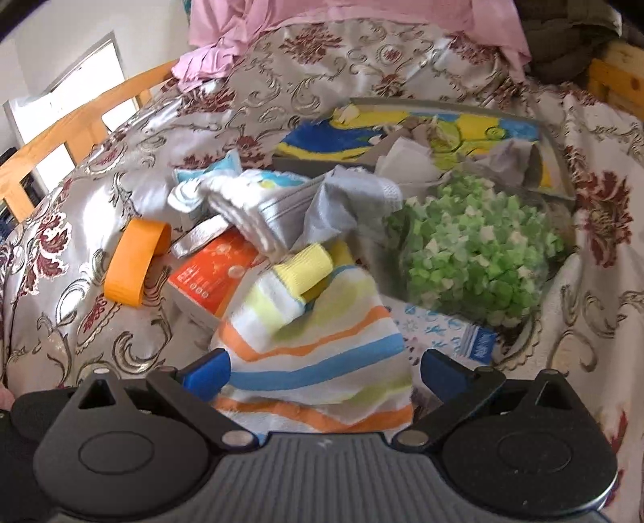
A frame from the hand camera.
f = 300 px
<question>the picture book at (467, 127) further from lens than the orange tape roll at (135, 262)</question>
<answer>Yes</answer>
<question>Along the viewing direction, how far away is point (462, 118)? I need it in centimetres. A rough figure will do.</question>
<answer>Maybe 40 cm.</answer>
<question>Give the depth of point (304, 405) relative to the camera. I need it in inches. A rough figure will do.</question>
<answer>I'd say 6 in.</answer>
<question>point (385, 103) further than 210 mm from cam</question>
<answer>Yes</answer>
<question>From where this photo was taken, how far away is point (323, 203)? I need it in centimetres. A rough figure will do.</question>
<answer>Roughly 19 cm.</answer>
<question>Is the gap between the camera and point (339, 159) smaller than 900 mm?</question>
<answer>Yes</answer>
